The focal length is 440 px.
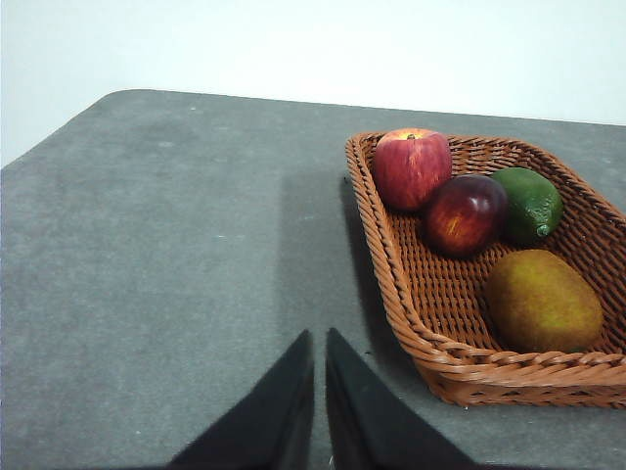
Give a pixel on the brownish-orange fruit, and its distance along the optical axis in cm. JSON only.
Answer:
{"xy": [544, 301], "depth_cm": 25.4}

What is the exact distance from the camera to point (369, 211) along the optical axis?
0.995 feet

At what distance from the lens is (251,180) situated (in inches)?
18.07

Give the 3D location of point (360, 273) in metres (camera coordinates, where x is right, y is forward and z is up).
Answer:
(0.031, 0.341, -0.029)

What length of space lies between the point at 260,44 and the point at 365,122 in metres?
0.191

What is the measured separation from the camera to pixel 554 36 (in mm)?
664

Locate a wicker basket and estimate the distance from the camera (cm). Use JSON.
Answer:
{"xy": [411, 313], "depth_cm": 21.4}

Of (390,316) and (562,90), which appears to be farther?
(562,90)

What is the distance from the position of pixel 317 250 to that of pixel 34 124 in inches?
22.58

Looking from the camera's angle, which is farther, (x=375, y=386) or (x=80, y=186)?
(x=80, y=186)

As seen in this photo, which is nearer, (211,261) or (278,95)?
(211,261)

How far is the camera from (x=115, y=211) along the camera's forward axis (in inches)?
15.25

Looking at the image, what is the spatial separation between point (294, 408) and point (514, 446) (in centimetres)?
19.3

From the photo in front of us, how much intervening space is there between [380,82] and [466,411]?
56.3cm

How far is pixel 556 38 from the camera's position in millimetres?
666

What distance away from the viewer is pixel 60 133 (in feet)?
1.713

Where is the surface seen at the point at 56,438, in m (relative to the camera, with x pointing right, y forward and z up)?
(-0.126, 0.213, -0.097)

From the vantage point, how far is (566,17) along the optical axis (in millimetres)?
647

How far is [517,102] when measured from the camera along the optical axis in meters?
0.726
